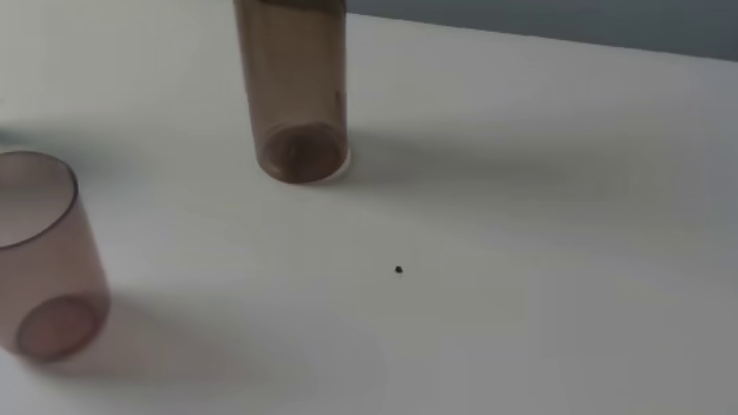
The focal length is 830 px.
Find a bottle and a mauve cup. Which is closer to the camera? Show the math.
Bottle: at (292, 47), depth ≈ 48.3 cm
Mauve cup: at (20, 251), depth ≈ 39.5 cm
Compare the depths: 39.5 < 48.3
Closer: mauve cup
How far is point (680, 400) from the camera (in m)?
0.42
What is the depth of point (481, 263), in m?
0.49
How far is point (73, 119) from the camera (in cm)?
59.8
